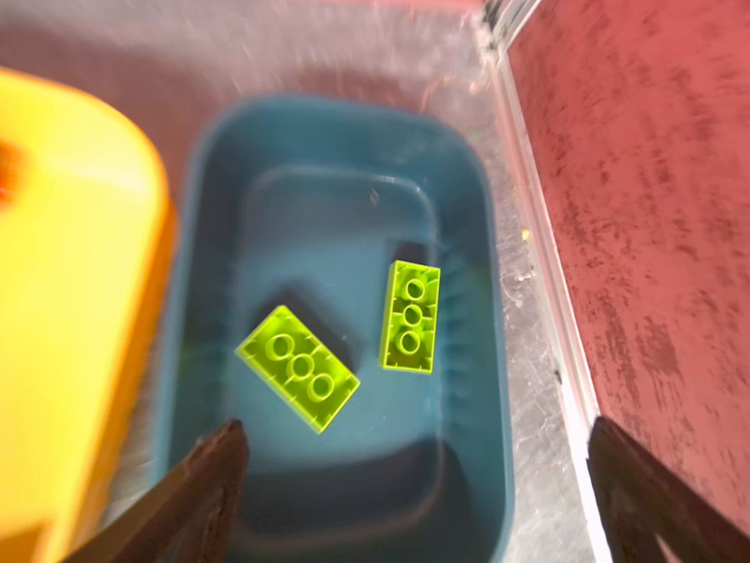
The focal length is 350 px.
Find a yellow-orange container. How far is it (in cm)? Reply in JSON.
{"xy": [43, 279], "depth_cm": 19.0}
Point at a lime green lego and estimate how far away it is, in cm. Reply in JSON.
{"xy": [281, 350], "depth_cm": 20.1}
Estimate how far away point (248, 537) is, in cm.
19.0
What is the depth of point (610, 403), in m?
0.326
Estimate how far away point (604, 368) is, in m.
0.328
